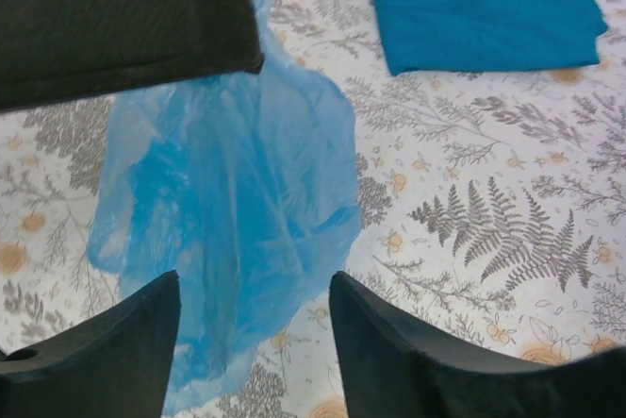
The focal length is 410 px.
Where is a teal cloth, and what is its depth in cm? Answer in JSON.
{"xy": [444, 35], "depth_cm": 41.2}
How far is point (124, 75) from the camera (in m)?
0.073
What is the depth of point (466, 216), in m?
0.364
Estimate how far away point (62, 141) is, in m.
0.409
